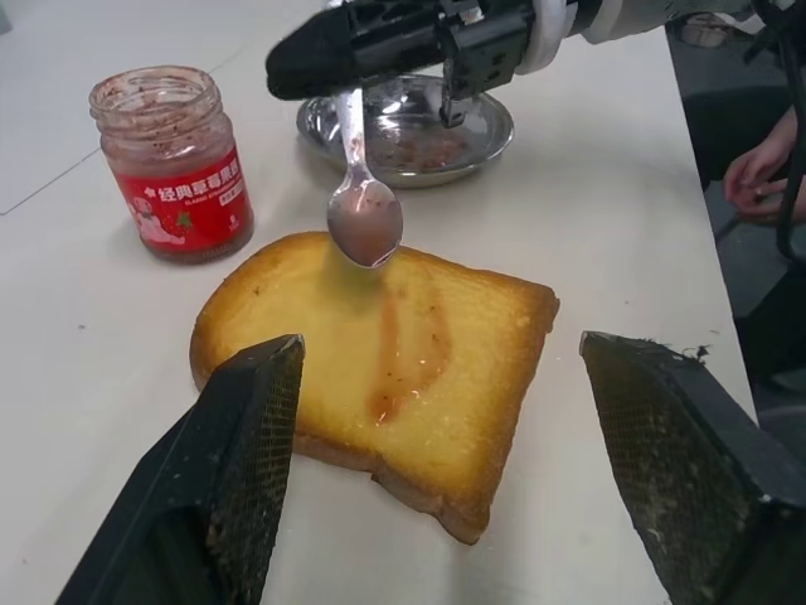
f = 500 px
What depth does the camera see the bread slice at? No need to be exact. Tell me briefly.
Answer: The scene depth at the bread slice is 0.19 metres.
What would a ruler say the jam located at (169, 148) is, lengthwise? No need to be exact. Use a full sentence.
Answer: The longest measurement of the jam located at (169, 148) is around 0.09 metres.
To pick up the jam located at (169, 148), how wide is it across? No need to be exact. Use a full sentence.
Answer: The span of the jam located at (169, 148) from edge to edge is 0.05 metres.
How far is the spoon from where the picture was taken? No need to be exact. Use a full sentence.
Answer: The spoon has a depth from the camera of 0.18 metres.
